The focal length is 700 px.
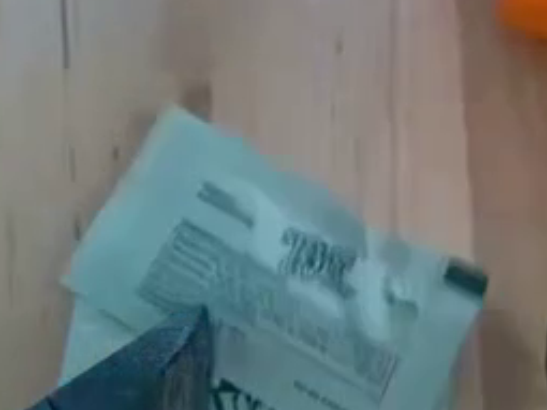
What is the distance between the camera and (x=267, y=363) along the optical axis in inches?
4.34

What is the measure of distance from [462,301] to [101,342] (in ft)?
0.193

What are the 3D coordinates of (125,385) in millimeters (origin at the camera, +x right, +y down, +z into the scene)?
(-17, 20, 80)

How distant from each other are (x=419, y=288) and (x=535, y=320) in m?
0.019

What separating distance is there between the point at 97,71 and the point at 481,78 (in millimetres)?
68

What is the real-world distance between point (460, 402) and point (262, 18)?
0.246 ft

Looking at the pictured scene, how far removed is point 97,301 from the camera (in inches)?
4.55

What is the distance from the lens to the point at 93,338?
0.114 m

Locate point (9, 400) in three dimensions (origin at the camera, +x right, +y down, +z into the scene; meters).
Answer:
(-0.043, 0.032, 0.116)

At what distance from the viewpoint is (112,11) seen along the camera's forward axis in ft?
0.429

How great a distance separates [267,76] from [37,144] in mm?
42

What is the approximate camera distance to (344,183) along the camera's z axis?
0.119m

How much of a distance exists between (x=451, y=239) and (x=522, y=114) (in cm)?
2.6

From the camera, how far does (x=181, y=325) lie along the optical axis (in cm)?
10.0

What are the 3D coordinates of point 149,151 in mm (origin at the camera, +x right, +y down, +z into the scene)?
(-21, -9, 123)

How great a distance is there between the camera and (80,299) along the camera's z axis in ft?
0.382

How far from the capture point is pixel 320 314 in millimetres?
112

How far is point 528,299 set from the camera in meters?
0.112
